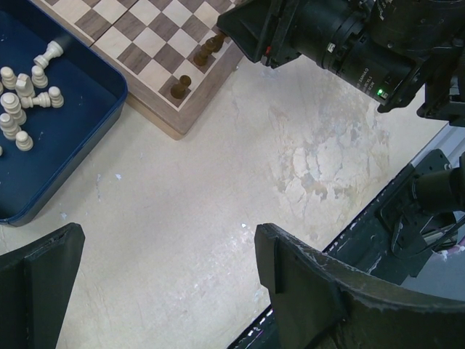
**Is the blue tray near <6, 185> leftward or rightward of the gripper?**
The answer is left.

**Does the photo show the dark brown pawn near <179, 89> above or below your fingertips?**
In the photo, the dark brown pawn near <179, 89> is above the fingertips.

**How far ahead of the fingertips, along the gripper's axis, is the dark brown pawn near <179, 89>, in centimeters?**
Something like 23.2 centimeters.

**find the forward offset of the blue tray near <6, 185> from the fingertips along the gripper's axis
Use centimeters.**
Approx. 12.2 centimeters.

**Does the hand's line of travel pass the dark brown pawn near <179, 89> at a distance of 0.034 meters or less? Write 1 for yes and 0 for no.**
0

